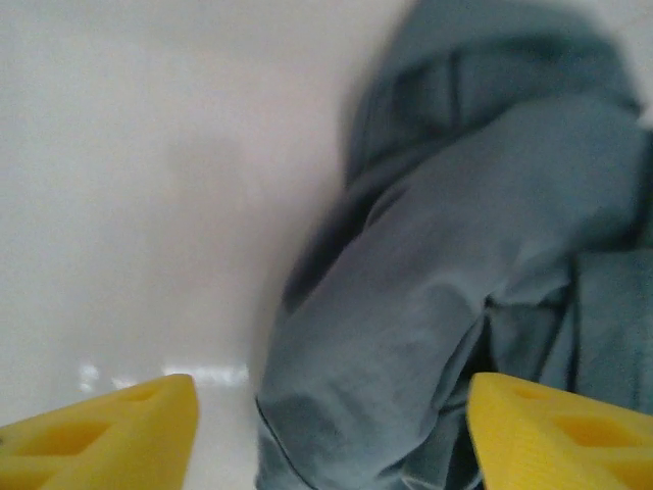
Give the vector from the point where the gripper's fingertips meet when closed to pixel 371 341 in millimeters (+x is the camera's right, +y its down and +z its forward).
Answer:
(17, 4, 68)

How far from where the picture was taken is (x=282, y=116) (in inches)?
7.27

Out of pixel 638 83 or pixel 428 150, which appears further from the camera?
pixel 638 83

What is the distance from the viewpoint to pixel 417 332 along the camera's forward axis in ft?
0.534

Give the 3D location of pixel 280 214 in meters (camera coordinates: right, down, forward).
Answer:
(-0.023, -0.014, 0.193)

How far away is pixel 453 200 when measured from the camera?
0.162 meters

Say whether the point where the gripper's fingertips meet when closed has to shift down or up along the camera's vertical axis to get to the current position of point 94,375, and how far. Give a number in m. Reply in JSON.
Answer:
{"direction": "down", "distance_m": 0.026}

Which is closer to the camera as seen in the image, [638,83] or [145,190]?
[145,190]

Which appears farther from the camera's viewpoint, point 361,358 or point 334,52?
point 334,52

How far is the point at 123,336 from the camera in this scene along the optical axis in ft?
0.606

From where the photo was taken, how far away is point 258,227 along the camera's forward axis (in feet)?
0.630

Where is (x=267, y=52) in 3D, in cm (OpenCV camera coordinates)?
(-2.6, -8.5, 17.7)

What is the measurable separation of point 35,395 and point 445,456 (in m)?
0.198

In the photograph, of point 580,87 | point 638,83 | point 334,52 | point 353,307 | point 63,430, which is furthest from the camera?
point 638,83

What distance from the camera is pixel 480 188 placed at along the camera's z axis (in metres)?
0.165

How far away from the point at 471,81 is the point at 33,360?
23.6 cm

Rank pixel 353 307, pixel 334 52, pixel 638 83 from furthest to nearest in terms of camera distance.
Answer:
pixel 638 83 → pixel 334 52 → pixel 353 307

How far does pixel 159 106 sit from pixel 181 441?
13.8cm

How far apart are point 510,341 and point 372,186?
0.104 metres

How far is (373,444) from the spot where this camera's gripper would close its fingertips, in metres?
0.099

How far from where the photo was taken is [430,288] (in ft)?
0.520

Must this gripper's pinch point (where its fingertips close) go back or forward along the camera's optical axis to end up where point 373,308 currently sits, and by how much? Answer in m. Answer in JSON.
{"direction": "forward", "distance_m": 0.067}

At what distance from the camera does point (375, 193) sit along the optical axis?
0.598ft

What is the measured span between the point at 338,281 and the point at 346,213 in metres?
0.035

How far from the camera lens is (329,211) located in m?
0.199

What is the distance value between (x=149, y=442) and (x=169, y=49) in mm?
155

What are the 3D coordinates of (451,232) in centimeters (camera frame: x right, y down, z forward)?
(5.0, -0.5, 16.0)
